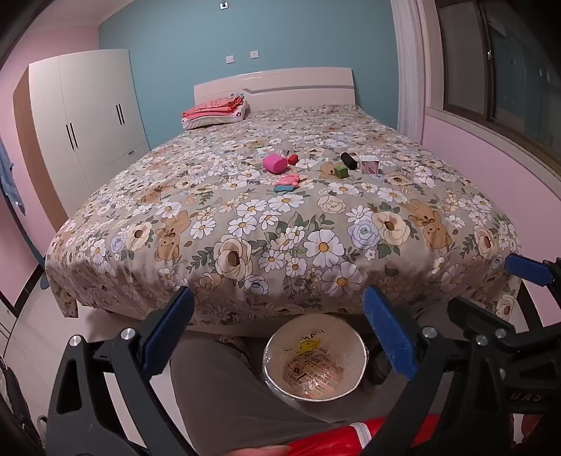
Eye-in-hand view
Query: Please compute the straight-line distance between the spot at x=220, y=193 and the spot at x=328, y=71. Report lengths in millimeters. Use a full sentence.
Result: The spot at x=328, y=71 lies at a distance from the spot at x=220, y=193 of about 2104 millimeters.
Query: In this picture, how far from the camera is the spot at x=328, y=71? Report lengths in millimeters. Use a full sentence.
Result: Measured from the camera, the spot at x=328, y=71 is 1789 millimeters away.
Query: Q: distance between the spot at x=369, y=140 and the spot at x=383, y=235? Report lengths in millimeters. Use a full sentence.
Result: The vector from the spot at x=369, y=140 to the spot at x=383, y=235 has a length of 730 millimeters.
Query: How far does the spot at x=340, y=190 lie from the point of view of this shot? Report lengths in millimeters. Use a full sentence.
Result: In camera coordinates, the spot at x=340, y=190 has a depth of 518 millimeters.
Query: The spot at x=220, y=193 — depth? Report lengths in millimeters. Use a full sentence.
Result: The range from the camera to the spot at x=220, y=193 is 591 millimeters.
